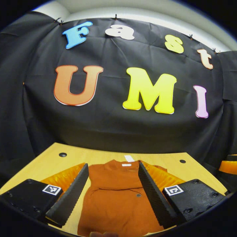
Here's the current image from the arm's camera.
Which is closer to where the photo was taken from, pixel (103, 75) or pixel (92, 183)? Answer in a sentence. The nearer one is pixel (92, 183).
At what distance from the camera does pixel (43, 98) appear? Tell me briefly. Around 555 mm.
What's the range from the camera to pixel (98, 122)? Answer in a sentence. That's 629 mm.
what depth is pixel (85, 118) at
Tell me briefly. 617 mm from the camera.
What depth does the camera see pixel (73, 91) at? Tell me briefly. Estimated at 579 mm.
